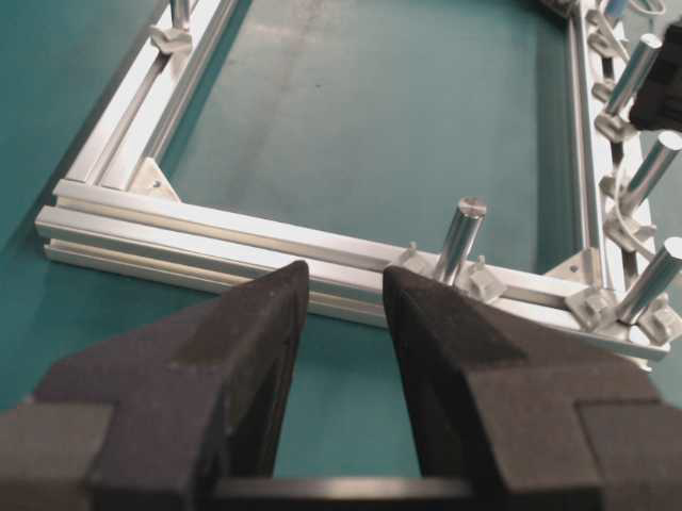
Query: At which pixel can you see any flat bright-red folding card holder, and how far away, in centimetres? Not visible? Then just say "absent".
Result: absent
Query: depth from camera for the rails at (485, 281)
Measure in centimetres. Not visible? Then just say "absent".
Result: 32.8 cm
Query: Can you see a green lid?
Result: no
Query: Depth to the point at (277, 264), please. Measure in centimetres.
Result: 32.6 cm
